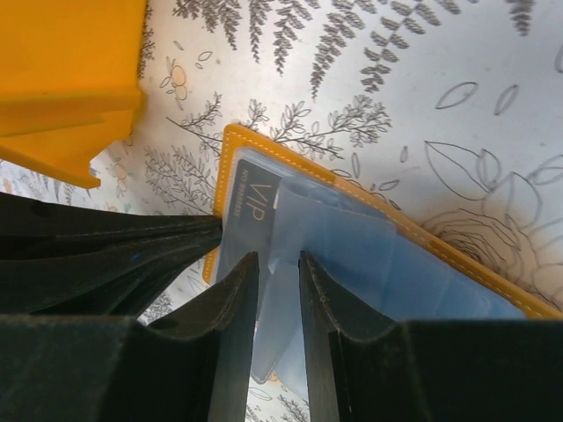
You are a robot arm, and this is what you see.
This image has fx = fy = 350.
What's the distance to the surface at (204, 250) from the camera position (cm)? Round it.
18 cm
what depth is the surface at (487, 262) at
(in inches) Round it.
5 in
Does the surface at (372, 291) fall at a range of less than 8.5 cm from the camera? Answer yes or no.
No
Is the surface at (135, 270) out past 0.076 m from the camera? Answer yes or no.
Yes
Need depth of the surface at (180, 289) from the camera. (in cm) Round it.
24 cm
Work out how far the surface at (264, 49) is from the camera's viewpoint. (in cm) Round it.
14 cm
